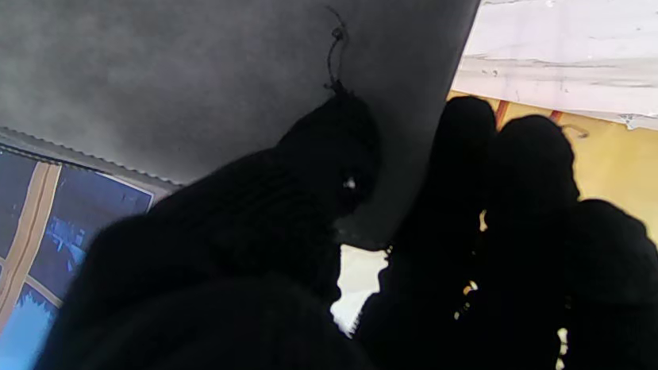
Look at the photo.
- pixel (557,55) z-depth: 34.7 cm
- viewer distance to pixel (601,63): 33.3 cm
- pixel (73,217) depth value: 76.8 cm
